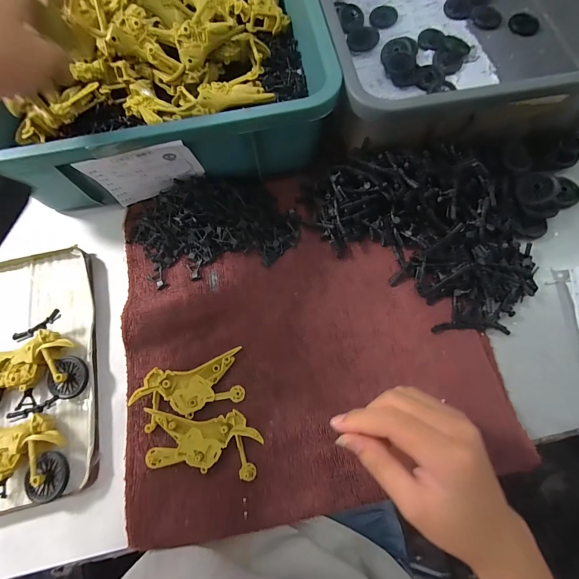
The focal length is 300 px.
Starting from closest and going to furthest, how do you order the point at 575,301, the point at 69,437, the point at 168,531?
the point at 168,531
the point at 69,437
the point at 575,301

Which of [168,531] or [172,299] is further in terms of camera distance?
[172,299]

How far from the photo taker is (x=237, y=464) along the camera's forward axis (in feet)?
0.87

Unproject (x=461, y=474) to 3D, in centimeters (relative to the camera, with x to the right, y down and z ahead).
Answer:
(9.6, 10.4, 17.0)

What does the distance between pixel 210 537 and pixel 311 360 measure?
0.17 metres

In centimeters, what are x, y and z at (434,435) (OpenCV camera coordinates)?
(8.4, 8.5, 17.6)

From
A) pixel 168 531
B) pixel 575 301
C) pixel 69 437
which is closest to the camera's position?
pixel 168 531

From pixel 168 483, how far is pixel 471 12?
69.3cm

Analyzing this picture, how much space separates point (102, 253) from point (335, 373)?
0.29 meters

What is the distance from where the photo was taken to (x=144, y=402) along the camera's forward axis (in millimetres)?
284

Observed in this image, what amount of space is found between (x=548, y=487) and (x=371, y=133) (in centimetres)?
68.1

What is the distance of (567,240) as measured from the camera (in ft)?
1.08

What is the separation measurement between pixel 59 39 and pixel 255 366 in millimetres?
322

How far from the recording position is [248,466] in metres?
0.26

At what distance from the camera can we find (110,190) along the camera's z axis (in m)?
0.33

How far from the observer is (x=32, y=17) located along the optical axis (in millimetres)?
222

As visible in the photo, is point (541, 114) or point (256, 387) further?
point (541, 114)

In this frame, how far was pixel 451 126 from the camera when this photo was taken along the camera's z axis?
0.30 meters

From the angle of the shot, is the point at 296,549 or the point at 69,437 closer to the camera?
the point at 69,437

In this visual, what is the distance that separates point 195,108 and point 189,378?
284 mm

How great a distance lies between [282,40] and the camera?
376mm

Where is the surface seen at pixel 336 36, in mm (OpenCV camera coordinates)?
(46, -246, 294)

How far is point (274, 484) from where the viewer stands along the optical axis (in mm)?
262
